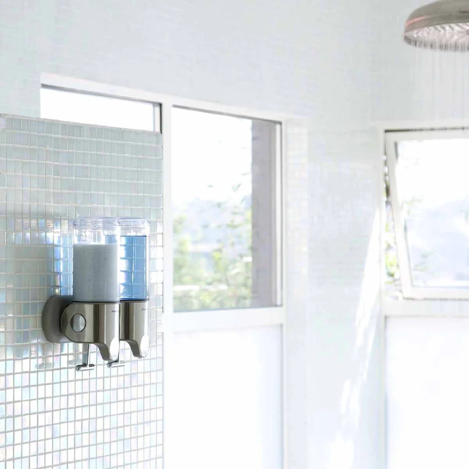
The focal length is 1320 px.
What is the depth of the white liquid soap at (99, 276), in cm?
206.9
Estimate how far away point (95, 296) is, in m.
2.07
